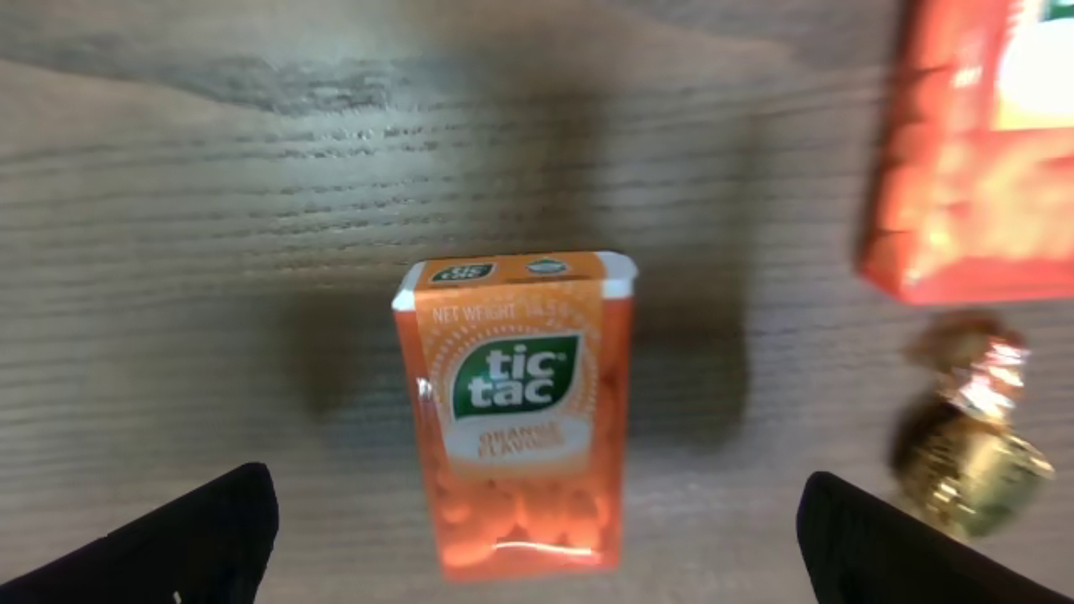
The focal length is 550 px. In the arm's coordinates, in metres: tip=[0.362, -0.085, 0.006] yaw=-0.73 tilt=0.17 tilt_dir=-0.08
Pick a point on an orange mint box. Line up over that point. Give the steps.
Orange mint box: at (519, 411)
Where the gripper would land: (526, 495)
Offset right in the picture ~ -0.001 m
Offset up in the picture ~ 0.018 m
Picture right, in the arm's axes = (cos(yaw), sin(yaw)) = (cos(-0.73), sin(-0.73)) = (0.745, -0.667)
Picture up, in the arm's axes = (-sin(yaw), cos(yaw)) = (0.667, 0.745)
Move = offset right * picture right + offset up * picture up = -0.001 * (0.745, -0.667) + 0.018 * (0.667, 0.745) = (0.011, 0.014) m
New position = tip + move = (0.362, -0.085) + (0.011, 0.014) = (0.373, -0.071) m
Distance to move = sqrt(0.011**2 + 0.014**2) = 0.018 m
Lined up before the move (within 0.02 m)? 0.018 < 0.02, so yes
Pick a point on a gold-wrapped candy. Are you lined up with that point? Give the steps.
Gold-wrapped candy: at (965, 426)
Where the gripper would land: (526, 495)
Offset right in the picture ~ 0.087 m
Offset up in the picture ~ 0.007 m
Picture right, in the arm's axes = (cos(yaw), sin(yaw)) = (cos(-0.73), sin(-0.73)) = (0.745, -0.667)
Picture up, in the arm's axes = (-sin(yaw), cos(yaw)) = (0.667, 0.745)
Move = offset right * picture right + offset up * picture up = 0.087 * (0.745, -0.667) + 0.007 * (0.667, 0.745) = (0.069, -0.053) m
New position = tip + move = (0.362, -0.085) + (0.069, -0.053) = (0.431, -0.138) m
Distance to move = sqrt(0.069**2 + (-0.053)**2) = 0.087 m
Lined up (within 0.02 m)? 0.087 >= 0.02, so no
